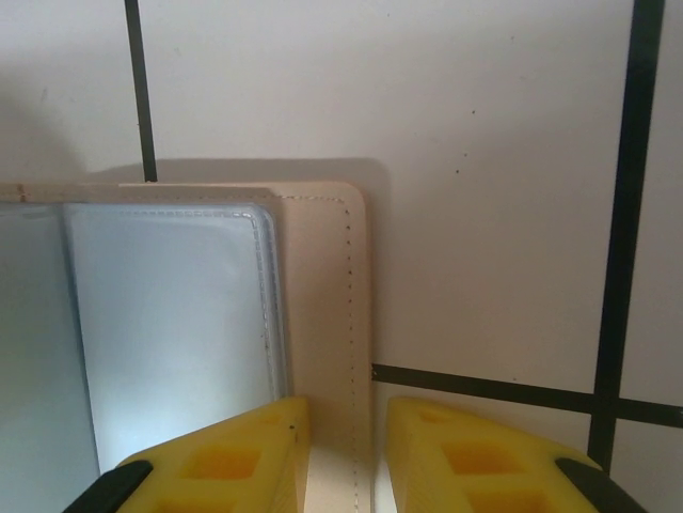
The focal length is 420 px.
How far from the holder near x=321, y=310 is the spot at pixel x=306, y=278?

0.007 metres

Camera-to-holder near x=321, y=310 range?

0.086 metres

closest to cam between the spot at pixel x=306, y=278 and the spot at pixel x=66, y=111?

the spot at pixel x=306, y=278

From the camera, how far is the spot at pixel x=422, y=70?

0.074 metres

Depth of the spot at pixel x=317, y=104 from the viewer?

0.082 metres

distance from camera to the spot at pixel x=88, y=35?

0.100 metres

